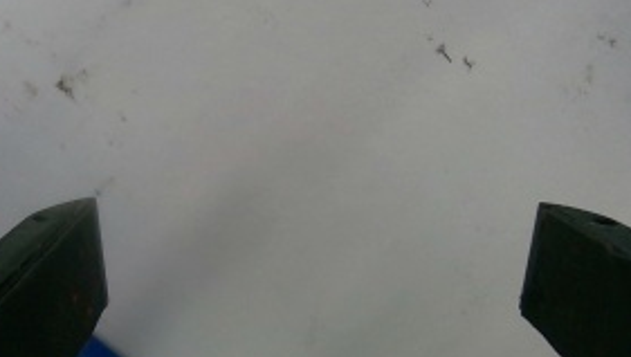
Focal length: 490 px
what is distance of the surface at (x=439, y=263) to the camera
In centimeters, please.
21.8 centimeters
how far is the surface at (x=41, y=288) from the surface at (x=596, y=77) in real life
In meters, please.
0.215 meters
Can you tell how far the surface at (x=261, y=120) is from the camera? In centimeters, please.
19.2 centimeters
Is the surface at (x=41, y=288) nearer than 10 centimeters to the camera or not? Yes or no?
yes
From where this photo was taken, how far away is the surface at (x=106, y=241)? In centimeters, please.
19.5 centimeters
